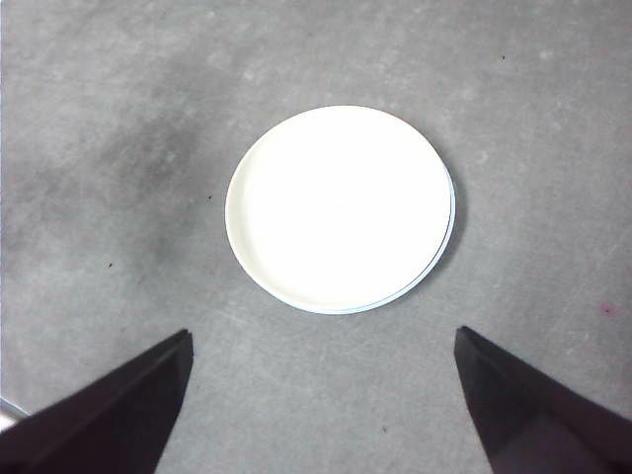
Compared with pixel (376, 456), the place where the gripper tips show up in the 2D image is higher.
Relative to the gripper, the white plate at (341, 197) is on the right.
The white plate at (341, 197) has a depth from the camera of 43.2 centimeters.
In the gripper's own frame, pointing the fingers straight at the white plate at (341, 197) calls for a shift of 1.7 centimeters to the right and 4.9 centimeters down.
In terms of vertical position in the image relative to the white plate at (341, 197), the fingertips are further down.
